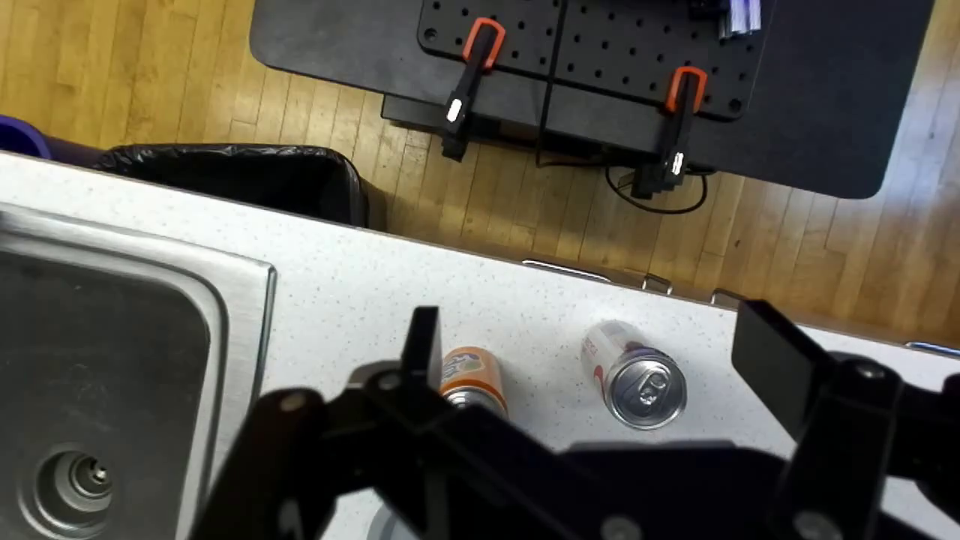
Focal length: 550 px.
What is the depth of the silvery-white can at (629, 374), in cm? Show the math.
Real size ~ 5.0 cm
Edges: (600, 394), (663, 353)
Size in the image = sqrt((663 - 600)**2 + (394 - 353)**2) = 75 px
Distance from the camera = focal length * real size / size in the image = 550 * 5.0 / 75 = 36.7 cm
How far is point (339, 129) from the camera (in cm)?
126.4
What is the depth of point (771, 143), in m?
0.522
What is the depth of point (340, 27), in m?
0.490
